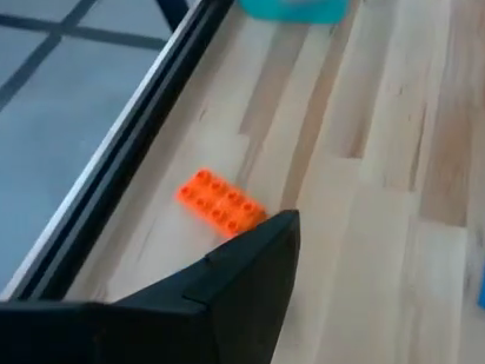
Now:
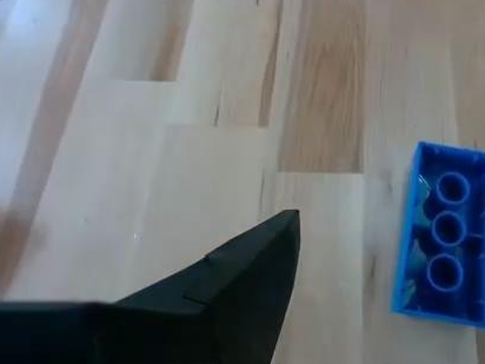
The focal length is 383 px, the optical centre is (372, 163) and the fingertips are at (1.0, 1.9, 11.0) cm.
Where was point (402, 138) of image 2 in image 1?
out of view
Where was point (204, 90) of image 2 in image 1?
[378, 166]
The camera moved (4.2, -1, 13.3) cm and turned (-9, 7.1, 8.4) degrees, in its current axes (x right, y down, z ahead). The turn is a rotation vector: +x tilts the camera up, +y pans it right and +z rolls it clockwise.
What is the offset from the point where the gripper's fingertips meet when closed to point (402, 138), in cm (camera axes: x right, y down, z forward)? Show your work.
In image 1: out of view, so can't triangulate
Depth by eye ≈ 17.4 cm
Right of the camera = (x − centre x) × depth ÷ focal length = (402 − 372) × 17.4 ÷ 383 = 1.4 cm
Down from the camera = (y − centre y) × depth ÷ focal length = (138 − 163) × 17.4 ÷ 383 = -1.1 cm
Offset = (right, down, depth) − fingertips = (1.4, -1.1, 17.4) − (1.0, 1.9, 11.0) = (0.4, -3.0, 6.4) cm
Is that point where the fingertips would close? no
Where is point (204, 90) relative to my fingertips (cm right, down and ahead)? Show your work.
In image 1: (378, 166)
Lens distortion: small
With the camera's turn undone = (378, 166) rotated by (9, -7.1, -8.4) degrees = (326, 108)
Disparity in x = 326 − 204 = 122 px
Pixels from centre = 326 − 372 = -46 px
Depth = (focal length × move right − pixels from centre × move ahead) ÷ disparity = (383 × 4.2 − (-46) × 13.3) ÷ 122 = (1608.6 − (-611.8)) ÷ 122 = 2220.4 ÷ 122 = 18.2 cm
Right of the camera = (x − centre x) × depth ÷ focal length = (204 − 372) × 18.2 ÷ 383 = -8.0 cm
Down from the camera = (y − centre y) × depth ÷ focal length = (90 − 163) × 18.2 ÷ 383 = -3.5 cm
Offset = (right, down, depth) − fingertips = (-8.0, -3.5, 18.2) − (1.0, 1.9, 11.0) = (-9.0, -5.4, 7.2) cm
Is that point where the fingertips would close? no
